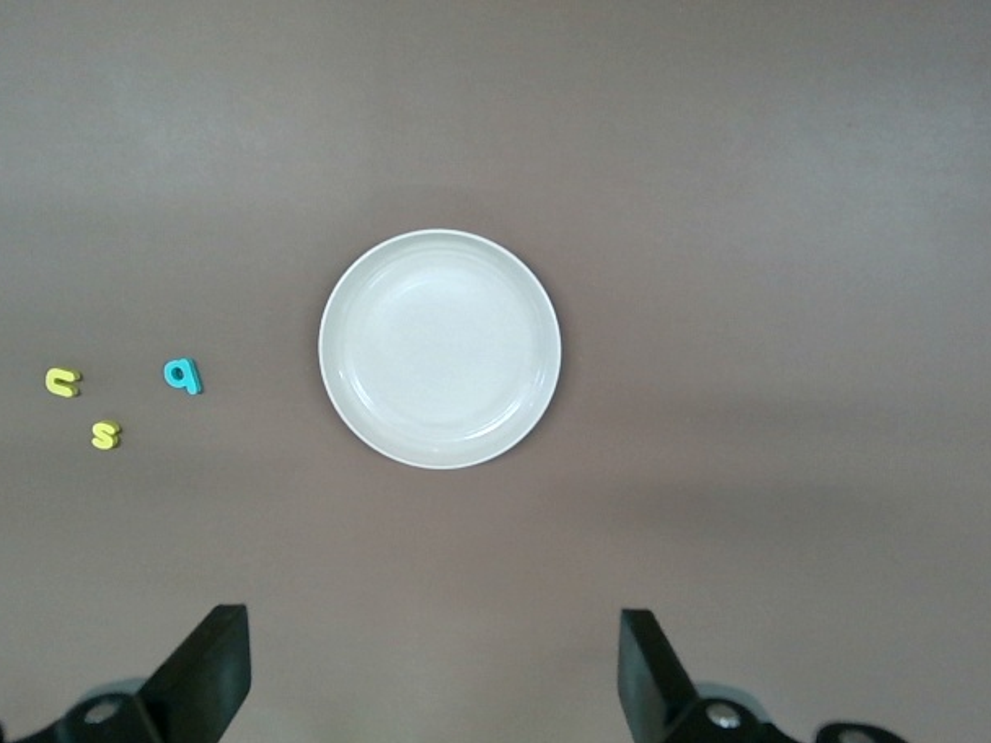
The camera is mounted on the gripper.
* **range to the plate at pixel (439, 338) from gripper tips:** 39 cm
